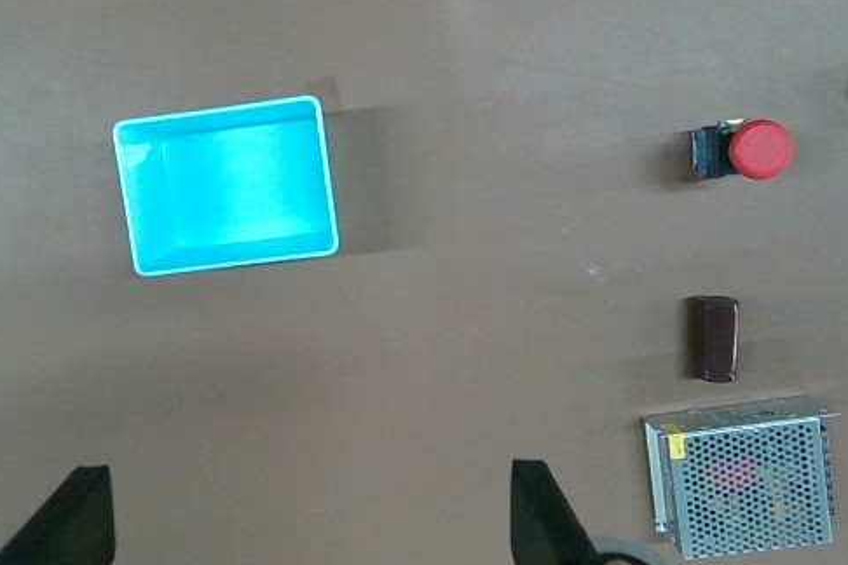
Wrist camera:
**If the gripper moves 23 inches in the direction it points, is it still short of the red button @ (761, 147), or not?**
No

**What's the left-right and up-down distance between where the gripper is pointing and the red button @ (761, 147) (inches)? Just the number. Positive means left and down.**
[-10.7, -3.5]

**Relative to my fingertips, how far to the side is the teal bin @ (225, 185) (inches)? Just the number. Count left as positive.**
3.7

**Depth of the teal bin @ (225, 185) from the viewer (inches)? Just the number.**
20.8

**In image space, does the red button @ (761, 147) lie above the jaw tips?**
Yes

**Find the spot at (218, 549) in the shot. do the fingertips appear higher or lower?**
Higher

